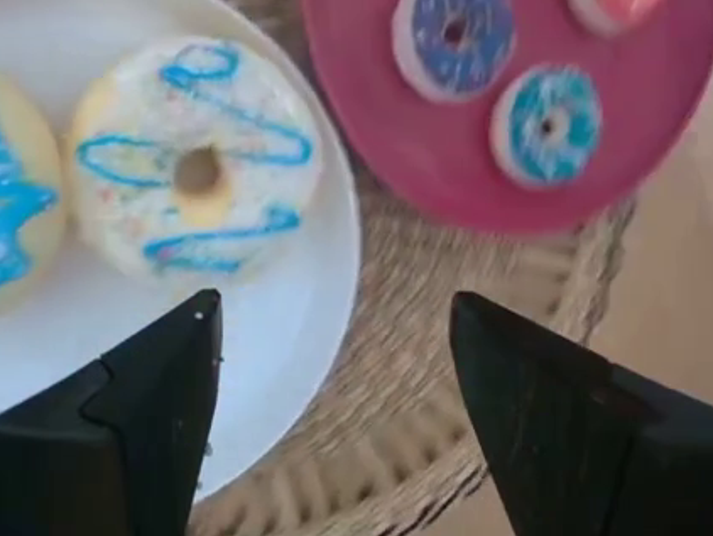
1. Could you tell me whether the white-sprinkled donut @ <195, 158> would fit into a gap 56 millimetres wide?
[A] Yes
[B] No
B
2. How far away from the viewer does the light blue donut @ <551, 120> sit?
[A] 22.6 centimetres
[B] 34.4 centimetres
A
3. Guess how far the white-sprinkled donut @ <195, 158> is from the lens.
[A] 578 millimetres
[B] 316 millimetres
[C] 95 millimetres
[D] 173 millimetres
D
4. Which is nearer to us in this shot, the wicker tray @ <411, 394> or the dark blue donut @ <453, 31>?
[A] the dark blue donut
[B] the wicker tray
A
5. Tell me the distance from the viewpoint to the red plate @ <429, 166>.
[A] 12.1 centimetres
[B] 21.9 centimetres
B
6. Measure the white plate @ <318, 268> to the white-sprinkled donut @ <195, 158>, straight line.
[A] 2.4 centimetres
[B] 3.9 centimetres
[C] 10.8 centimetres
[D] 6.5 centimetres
D
